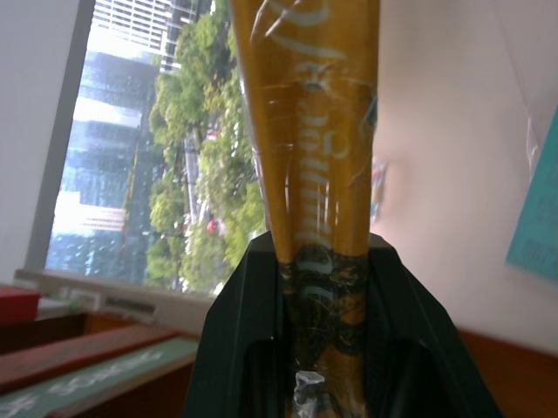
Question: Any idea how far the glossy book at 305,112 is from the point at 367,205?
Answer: 0.8 in

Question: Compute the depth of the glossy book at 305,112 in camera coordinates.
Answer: 2.4 in

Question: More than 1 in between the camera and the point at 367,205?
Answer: Yes

